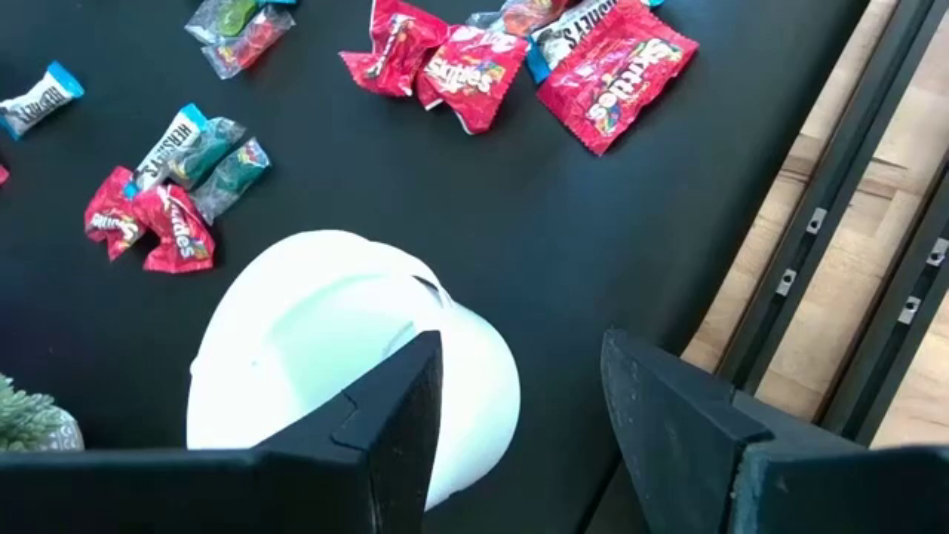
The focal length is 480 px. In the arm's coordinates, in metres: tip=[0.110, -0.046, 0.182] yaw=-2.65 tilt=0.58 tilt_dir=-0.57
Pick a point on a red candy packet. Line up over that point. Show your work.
Red candy packet: at (630, 57)
Where the gripper would land: (595, 338)
Offset right in the image: about 0.026 m
Offset up in the image: about 0.169 m
Image right, in the arm's axes = (cos(yaw), sin(yaw)) = (cos(-2.65), sin(-2.65)) = (-0.882, -0.472)
Image up, in the arm's axes = (-sin(yaw), cos(yaw)) = (0.472, -0.882)
Move = offset right * image right + offset up * image up = 0.026 * (-0.882, -0.472) + 0.169 * (0.472, -0.882) = (0.057, -0.161) m
Target = tip + move = (0.110, -0.046) + (0.057, -0.161) = (0.167, -0.207) m
Distance to move = sqrt(0.057^2 + (-0.161)^2) = 0.171 m
Lined up before moving (within 0.02 m)? 0.171 >= 0.02, so no
